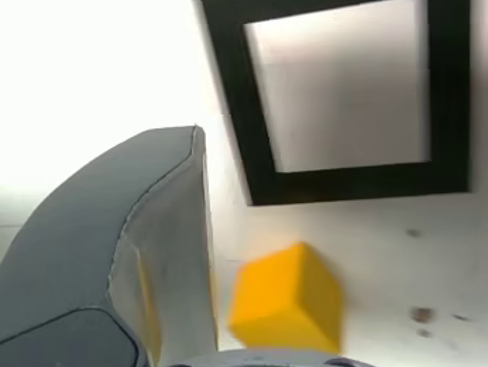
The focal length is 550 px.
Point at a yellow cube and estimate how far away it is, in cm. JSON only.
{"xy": [288, 298], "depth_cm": 24.4}
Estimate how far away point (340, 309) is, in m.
0.27
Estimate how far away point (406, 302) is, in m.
0.28
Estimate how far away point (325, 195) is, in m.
0.25
